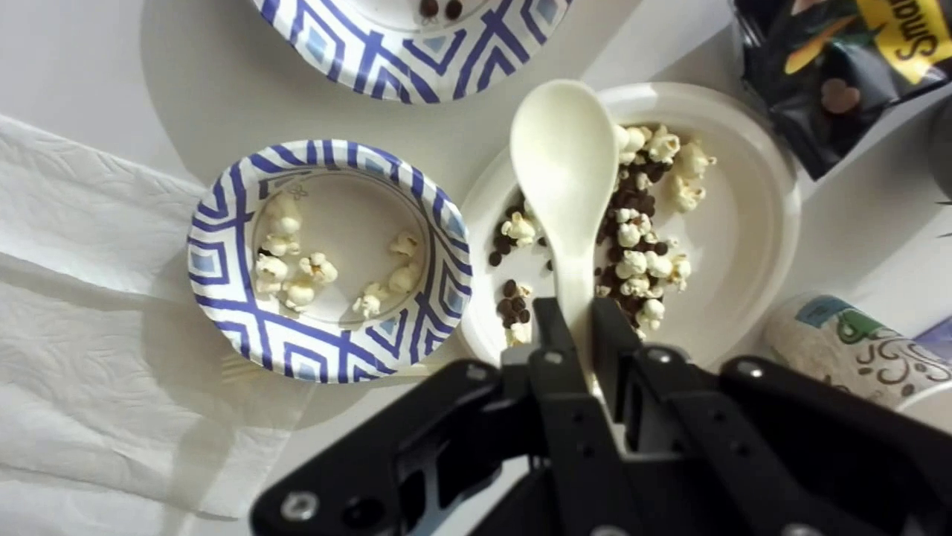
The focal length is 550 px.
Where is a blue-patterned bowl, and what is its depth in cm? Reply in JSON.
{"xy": [315, 348], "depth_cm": 33.6}
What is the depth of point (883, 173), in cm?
35.1
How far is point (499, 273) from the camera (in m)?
0.348
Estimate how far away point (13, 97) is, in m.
0.264
